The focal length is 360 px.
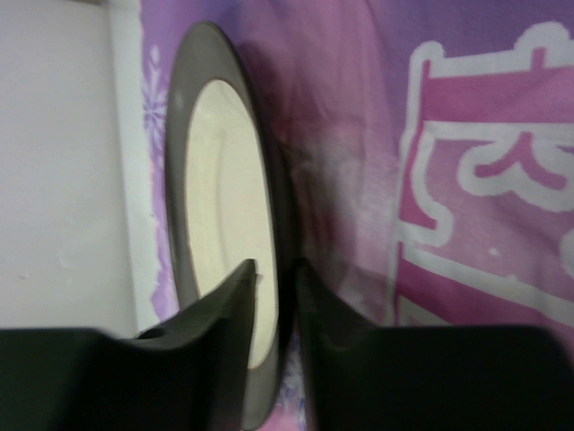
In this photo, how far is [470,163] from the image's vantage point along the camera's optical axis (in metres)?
0.101

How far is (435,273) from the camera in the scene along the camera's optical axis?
4.44 inches

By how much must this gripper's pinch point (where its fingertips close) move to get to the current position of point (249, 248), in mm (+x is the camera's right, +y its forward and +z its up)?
(-18, 58, 2)

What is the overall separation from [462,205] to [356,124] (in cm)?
5.2

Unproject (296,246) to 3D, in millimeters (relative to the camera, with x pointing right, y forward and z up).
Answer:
(4, 168, -13)

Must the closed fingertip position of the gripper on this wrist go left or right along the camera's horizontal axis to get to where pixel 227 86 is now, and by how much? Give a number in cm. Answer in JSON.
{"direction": "left", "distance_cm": 3.0}

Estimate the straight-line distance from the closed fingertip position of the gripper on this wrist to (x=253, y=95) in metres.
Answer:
0.075

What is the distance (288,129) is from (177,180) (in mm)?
149

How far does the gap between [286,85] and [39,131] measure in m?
0.605

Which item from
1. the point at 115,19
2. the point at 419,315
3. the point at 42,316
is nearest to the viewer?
the point at 419,315

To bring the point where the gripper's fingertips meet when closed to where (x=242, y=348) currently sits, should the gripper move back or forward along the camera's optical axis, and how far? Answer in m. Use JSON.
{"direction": "back", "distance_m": 0.031}

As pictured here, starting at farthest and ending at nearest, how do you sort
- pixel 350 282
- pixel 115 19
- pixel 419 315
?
pixel 115 19
pixel 350 282
pixel 419 315

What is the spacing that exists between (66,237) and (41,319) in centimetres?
16.1

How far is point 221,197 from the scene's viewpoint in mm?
235

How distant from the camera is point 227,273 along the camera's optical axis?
0.241m

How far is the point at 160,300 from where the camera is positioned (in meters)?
0.441

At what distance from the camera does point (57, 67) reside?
0.592 m

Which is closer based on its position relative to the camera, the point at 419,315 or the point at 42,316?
the point at 419,315

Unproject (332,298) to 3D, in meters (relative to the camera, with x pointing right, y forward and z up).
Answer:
(0.012, 0.096, -0.022)

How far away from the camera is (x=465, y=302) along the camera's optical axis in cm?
10.5

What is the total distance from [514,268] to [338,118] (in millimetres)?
84

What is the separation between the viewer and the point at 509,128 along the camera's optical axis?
9.1cm

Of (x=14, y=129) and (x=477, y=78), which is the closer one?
(x=477, y=78)

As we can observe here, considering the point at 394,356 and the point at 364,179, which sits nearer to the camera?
the point at 394,356

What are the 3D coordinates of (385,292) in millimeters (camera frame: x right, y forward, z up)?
(36, 132, -28)

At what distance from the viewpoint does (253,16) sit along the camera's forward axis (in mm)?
187

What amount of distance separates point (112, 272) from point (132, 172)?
0.239m
